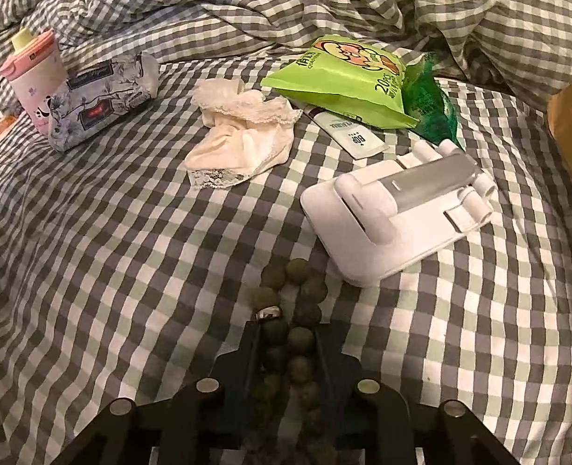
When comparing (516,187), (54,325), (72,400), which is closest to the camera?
(72,400)

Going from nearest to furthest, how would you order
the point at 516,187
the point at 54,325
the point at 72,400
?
the point at 72,400, the point at 54,325, the point at 516,187

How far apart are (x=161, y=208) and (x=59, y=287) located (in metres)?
0.08

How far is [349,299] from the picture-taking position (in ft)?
0.41

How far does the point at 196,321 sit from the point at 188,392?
5.7 cm

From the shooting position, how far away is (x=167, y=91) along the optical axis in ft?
0.85

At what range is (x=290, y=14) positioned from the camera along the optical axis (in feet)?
0.84

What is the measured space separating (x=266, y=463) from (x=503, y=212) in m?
0.19

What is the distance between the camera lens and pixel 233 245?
0.478 feet

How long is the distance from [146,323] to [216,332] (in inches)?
1.43

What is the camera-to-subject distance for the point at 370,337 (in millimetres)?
115

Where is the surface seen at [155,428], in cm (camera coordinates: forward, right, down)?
(5.7, -3.5, 5.1)

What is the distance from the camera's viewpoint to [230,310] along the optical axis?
4.95 inches

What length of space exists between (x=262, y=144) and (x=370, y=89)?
81mm

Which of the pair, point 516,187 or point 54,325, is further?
point 516,187

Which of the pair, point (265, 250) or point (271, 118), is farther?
point (271, 118)

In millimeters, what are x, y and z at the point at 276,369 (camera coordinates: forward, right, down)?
(109, -4, 56)

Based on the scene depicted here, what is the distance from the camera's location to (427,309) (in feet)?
0.39

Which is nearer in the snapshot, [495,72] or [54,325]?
[54,325]

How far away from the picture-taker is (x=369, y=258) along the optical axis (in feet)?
0.42

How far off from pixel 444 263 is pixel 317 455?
109mm

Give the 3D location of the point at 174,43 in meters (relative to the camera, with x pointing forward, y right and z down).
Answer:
(0.279, -0.135, -0.235)

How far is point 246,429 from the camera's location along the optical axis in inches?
2.34
